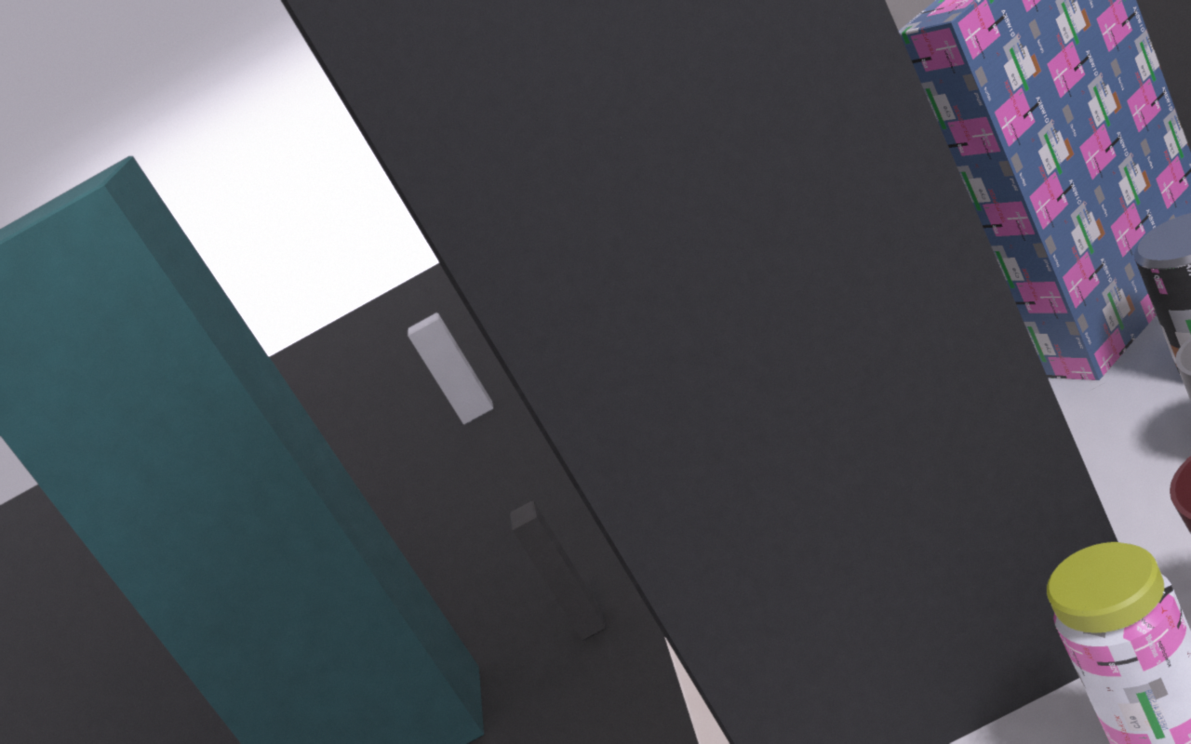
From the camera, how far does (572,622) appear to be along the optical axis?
252.7 centimetres

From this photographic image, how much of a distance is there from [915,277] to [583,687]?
1.80 metres

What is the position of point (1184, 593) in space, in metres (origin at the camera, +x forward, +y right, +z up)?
(0.845, 0.361, -0.136)

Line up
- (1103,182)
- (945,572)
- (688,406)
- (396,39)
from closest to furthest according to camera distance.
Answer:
(396,39)
(688,406)
(945,572)
(1103,182)

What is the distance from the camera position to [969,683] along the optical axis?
32.27 inches

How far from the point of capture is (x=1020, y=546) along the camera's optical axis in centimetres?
79.0

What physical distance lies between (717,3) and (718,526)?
0.927 feet

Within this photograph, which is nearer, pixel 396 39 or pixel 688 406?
pixel 396 39

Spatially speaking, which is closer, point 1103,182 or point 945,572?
point 945,572

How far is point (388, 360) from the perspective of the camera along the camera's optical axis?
4.64m

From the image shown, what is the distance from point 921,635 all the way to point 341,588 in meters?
1.64

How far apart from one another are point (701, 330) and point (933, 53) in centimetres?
40.0

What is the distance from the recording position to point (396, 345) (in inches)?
186.58

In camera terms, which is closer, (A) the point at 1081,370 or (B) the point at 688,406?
(B) the point at 688,406

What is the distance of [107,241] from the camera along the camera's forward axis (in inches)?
81.08

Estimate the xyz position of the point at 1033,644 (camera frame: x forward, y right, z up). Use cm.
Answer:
(81.5, 25.9, -16.1)

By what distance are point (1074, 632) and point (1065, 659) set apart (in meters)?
0.13

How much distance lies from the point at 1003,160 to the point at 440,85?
518 millimetres

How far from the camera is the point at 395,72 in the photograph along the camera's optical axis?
659mm

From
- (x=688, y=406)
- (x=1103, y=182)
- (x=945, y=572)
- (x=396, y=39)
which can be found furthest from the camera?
(x=1103, y=182)

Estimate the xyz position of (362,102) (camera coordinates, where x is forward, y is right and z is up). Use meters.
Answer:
(0.662, -0.112, 0.130)

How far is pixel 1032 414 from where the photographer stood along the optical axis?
2.498 ft

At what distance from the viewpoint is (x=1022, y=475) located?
774 mm
